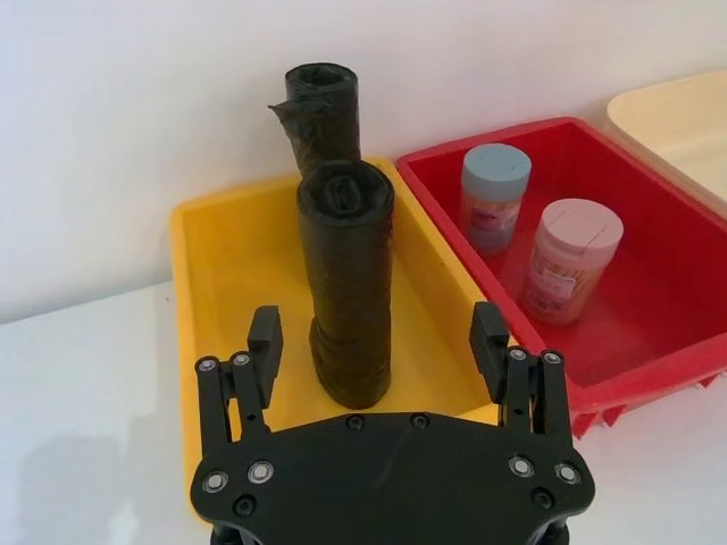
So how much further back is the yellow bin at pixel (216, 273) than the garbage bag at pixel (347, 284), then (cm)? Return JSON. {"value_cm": 18.2}
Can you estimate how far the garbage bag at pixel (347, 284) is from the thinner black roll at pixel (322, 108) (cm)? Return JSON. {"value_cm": 12.0}
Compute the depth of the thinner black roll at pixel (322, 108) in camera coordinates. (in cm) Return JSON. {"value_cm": 26.3}
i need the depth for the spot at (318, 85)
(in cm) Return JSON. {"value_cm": 26.6}
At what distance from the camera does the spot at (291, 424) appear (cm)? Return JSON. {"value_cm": 29.3}
